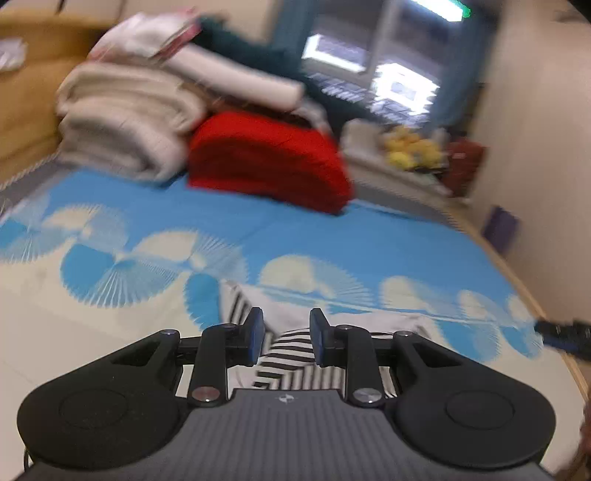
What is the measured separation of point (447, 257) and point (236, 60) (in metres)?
1.186

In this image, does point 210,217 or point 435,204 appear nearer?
point 210,217

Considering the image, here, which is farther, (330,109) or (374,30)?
(374,30)

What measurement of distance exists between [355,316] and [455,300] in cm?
46.2

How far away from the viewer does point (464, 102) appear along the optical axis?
5.306 feet

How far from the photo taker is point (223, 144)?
77.8 cm

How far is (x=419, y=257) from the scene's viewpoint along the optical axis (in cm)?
99.3

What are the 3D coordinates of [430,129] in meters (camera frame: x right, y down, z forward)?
(1.099, -0.920, 1.813)

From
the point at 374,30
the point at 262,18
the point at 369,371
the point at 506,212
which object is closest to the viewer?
the point at 369,371

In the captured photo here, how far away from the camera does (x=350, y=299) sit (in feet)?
2.160

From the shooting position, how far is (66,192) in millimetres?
624

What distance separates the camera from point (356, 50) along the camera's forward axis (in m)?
1.784

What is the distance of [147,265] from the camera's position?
532mm

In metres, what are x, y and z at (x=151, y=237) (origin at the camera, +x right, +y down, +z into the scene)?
(-0.334, -0.024, 0.613)

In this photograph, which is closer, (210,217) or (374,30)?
(210,217)

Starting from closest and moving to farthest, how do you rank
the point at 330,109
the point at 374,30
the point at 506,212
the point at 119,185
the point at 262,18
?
1. the point at 119,185
2. the point at 330,109
3. the point at 262,18
4. the point at 506,212
5. the point at 374,30

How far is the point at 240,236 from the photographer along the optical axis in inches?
29.03

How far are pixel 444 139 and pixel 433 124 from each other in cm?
17.7

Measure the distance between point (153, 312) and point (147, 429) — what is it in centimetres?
46.2

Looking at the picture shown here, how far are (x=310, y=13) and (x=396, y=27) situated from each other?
31.95 inches

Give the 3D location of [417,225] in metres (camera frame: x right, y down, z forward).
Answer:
(0.648, -0.110, 1.292)

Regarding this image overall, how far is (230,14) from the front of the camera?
3.346 ft

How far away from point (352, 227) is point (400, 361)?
97.3 centimetres
